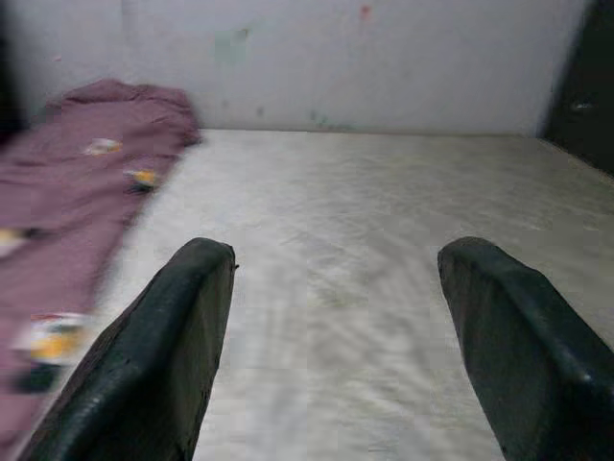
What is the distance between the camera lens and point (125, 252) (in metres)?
0.742

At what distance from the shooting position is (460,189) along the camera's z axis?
3.351ft

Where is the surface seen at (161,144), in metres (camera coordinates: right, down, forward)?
(-0.408, -0.229, 1.084)

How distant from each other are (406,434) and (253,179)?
2.360 ft

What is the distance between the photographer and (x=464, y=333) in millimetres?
93

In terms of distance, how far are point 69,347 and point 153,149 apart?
647mm

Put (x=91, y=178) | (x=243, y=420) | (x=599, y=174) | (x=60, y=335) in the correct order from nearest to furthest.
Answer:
(x=243, y=420) < (x=60, y=335) < (x=91, y=178) < (x=599, y=174)

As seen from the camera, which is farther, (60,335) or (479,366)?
(60,335)

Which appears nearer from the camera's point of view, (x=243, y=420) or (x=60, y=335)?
(x=243, y=420)

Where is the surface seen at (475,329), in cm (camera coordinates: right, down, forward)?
(3.7, 2.3, 8.7)

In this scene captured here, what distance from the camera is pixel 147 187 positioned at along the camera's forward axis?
3.008 ft

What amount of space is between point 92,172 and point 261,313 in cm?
60.8

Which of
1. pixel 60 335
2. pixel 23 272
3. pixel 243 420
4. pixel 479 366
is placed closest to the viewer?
pixel 479 366

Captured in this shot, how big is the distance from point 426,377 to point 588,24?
1284 millimetres

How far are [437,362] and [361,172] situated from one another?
638mm

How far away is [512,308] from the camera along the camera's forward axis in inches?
2.80

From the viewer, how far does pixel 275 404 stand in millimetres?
488

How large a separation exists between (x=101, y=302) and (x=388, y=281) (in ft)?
1.580

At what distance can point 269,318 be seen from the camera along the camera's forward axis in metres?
0.611

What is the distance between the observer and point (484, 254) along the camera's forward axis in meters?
0.088

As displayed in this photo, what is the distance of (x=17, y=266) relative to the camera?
66.2 cm

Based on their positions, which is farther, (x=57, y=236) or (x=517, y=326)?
(x=57, y=236)

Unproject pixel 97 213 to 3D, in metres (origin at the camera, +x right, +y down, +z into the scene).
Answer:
(-0.435, -0.027, 0.803)
